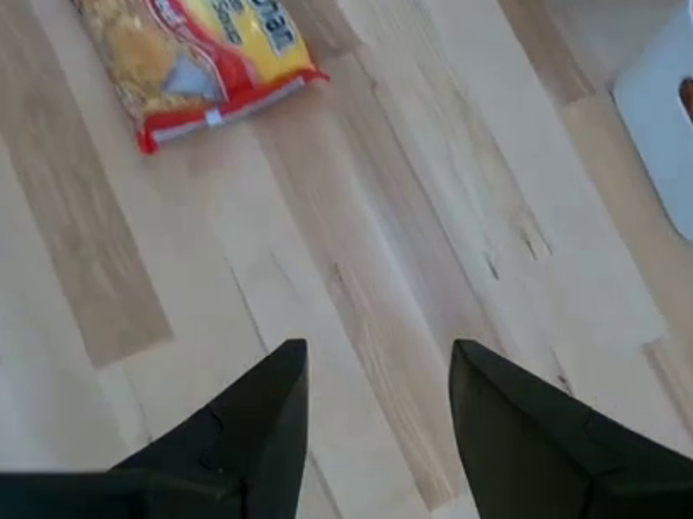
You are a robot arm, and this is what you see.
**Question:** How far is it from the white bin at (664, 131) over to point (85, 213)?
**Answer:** Somewhere around 33.2 centimetres.

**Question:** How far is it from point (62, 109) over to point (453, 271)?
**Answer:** Somewhere around 24.6 centimetres.

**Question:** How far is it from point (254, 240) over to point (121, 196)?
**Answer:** Somewhere around 8.0 centimetres.

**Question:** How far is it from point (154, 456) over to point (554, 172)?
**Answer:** Somewhere around 32.5 centimetres.

